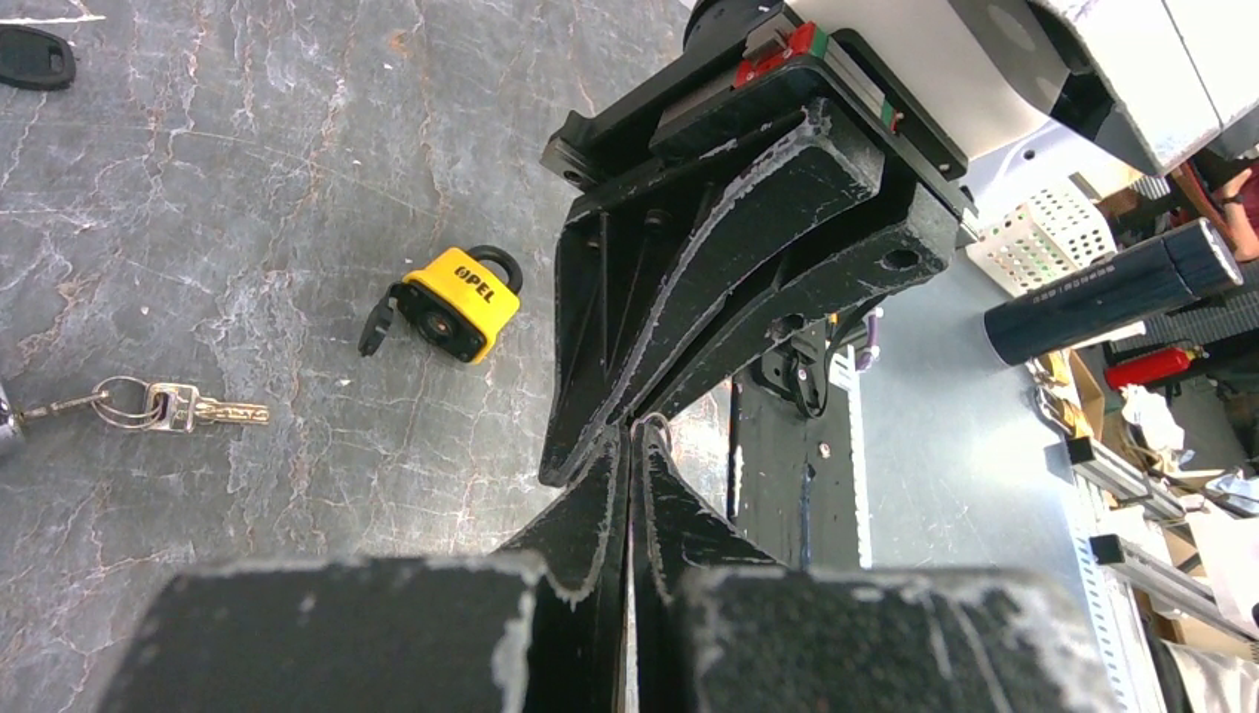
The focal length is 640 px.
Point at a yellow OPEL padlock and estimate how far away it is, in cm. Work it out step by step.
Position in the image: (452, 297)
Edges: (383, 297), (518, 307)
Apparent size = sqrt((518 - 383)**2 + (307 - 297)**2) = 135 px
Actual size ~ 6.2 cm
Distance from the camera = focal length * actual size / apparent size = 640 * 6.2 / 135 = 29.4 cm
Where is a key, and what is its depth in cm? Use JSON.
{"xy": [181, 409], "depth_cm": 23.5}
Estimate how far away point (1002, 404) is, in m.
0.67
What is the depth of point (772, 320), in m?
0.16
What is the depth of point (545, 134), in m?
0.41
